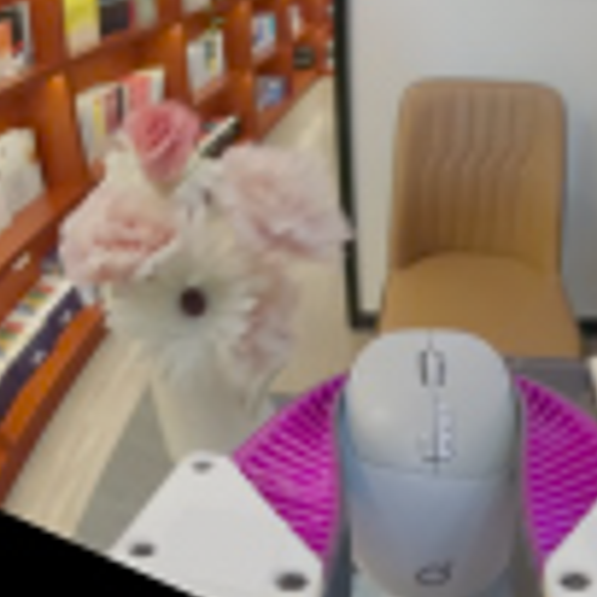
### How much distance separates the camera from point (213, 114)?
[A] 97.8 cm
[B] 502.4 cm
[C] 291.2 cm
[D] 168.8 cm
[C] 291.2 cm

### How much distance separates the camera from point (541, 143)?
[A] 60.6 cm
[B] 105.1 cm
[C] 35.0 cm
[B] 105.1 cm

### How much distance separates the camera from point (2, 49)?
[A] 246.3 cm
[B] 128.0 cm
[B] 128.0 cm

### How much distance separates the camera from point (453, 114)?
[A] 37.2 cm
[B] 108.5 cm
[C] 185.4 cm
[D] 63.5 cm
[B] 108.5 cm

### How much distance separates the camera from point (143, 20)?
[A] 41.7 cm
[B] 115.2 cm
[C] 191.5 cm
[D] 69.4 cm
[C] 191.5 cm

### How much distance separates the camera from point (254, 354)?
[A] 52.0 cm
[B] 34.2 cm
[B] 34.2 cm

